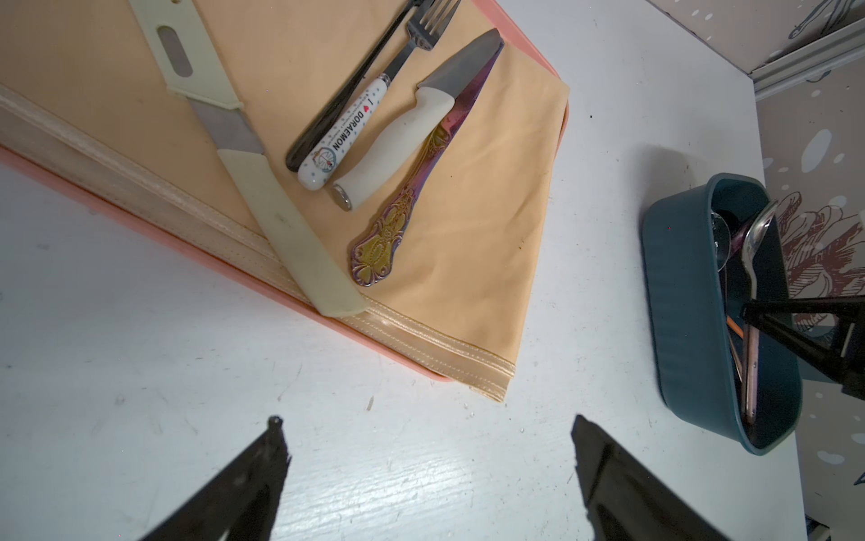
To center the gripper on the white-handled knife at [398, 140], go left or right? left
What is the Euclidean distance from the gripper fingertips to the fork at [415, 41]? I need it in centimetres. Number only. 23.2
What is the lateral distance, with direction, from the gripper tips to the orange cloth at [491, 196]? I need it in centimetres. right 4.6
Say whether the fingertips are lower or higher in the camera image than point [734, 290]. lower
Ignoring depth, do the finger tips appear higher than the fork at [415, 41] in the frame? no
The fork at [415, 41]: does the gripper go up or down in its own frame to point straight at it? up
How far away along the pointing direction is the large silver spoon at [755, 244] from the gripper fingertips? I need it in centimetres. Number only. 23.5
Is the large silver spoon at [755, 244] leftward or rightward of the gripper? right
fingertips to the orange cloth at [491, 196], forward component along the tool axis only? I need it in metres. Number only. 0.166
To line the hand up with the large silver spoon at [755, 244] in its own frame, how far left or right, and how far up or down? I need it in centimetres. right 34.6 / down 3.9
